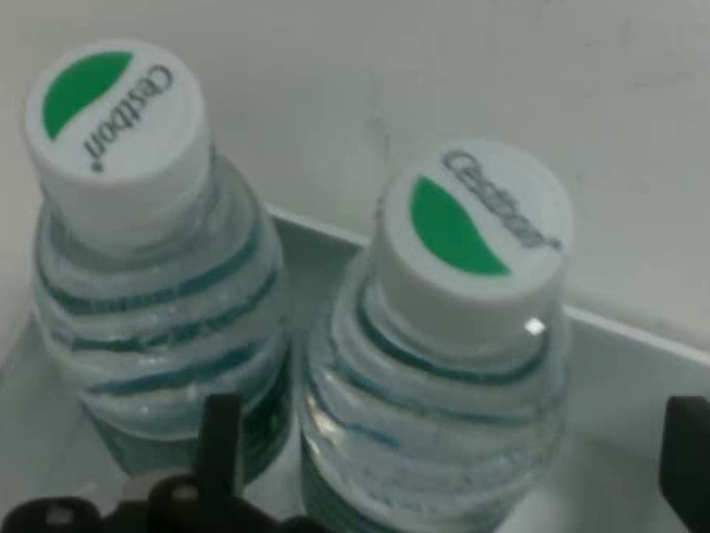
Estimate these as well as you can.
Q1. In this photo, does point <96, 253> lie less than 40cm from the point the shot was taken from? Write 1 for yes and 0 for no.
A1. 1

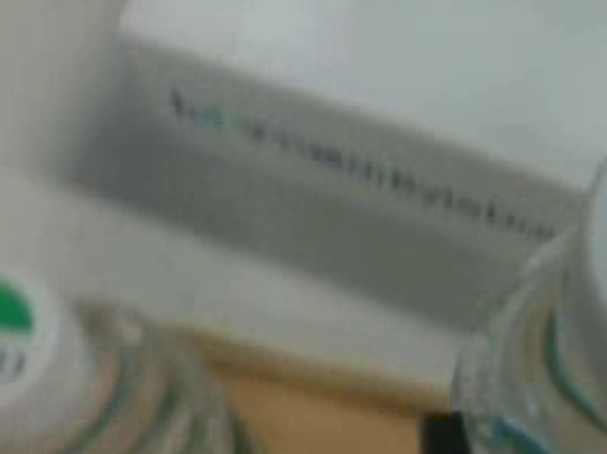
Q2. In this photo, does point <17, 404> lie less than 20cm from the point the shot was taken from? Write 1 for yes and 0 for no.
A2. 0

